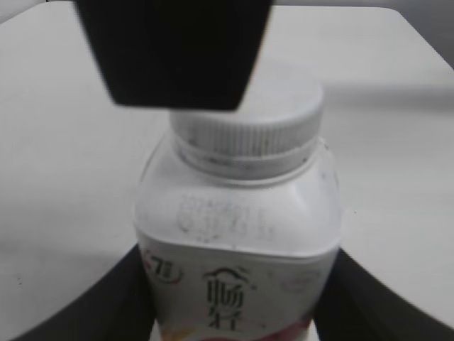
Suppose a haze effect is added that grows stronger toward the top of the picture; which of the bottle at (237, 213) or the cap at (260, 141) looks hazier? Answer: the cap
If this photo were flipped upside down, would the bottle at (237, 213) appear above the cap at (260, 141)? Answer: yes
